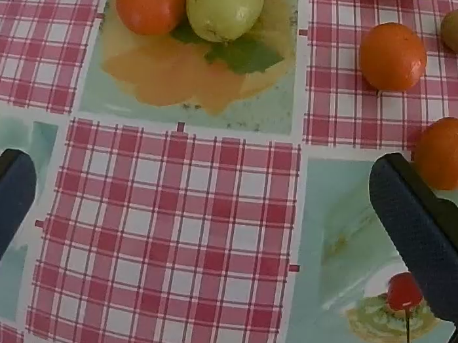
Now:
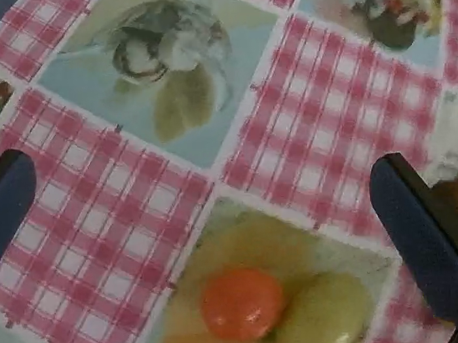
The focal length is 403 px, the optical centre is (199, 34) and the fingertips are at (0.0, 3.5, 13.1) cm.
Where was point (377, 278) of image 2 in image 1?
out of view
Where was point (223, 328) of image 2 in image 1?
[141, 24]
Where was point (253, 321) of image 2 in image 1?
out of view
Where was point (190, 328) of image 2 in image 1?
[123, 46]
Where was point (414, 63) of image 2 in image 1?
out of view
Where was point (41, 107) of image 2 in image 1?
out of view
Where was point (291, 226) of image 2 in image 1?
out of view
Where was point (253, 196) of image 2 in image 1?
out of view
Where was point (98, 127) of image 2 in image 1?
out of view
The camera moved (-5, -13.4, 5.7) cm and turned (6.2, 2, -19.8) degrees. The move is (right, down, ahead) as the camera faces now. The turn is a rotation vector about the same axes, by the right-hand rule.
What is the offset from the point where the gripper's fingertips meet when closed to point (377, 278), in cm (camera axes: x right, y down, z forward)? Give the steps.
Same point in image 1: out of view, so can't triangulate
Depth by eye ≈ 18.2 cm
Right of the camera ≈ 10.1 cm
Down from the camera ≈ 13.9 cm
From the fingertips = (right, down, depth) − fingertips = (10.1, 13.9, 18.2) − (0.0, 3.5, 13.1) = (10.1, 10.4, 5.1) cm
Between the fingers? no
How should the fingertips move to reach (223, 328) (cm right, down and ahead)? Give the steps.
Same point in image 1: (141, 24)
Lens distortion: too large to triangulate
Depth by eye ≈ 14.7 cm
Right of the camera ≈ 1.1 cm
Down from the camera ≈ 13.4 cm
From the fingertips = (right, down, depth) − fingertips = (1.1, 13.4, 14.7) − (0.0, 3.5, 13.1) = (1.1, 9.9, 1.6) cm
Between the fingers? no
